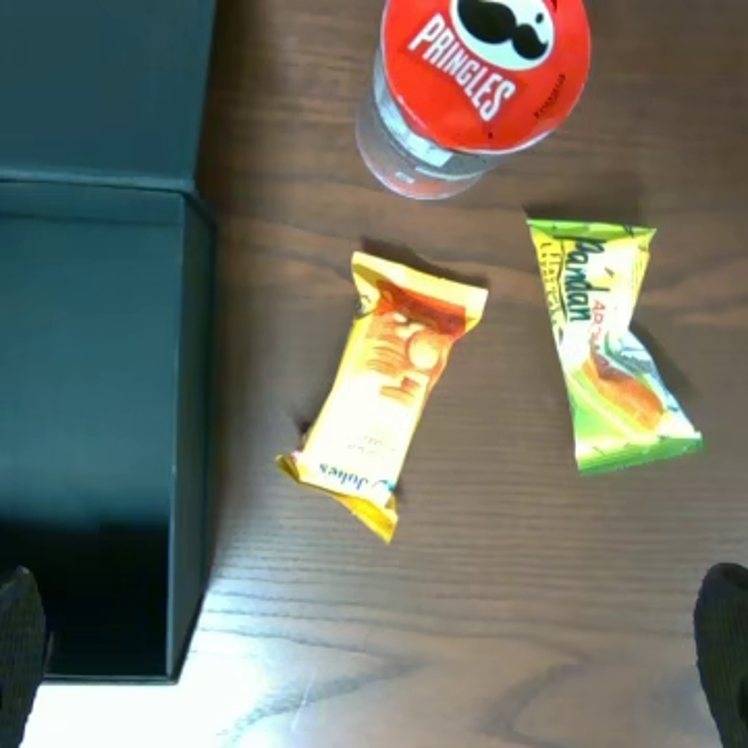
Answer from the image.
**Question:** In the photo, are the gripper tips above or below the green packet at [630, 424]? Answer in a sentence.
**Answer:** The gripper tips appear below the green packet at [630, 424] in the photo.

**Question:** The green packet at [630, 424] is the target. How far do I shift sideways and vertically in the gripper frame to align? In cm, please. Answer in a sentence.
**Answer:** It's 12.3 cm to the right and 8.0 cm down in the gripper's frame.

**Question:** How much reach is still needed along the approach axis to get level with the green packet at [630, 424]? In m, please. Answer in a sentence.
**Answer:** Measured along the approach axis, the fingertips are short of the green packet at [630, 424] by 0.200 m.

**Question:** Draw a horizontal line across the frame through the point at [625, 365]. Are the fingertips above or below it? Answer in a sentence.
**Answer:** The fingertips appear below the point at [625, 365] in the frame.

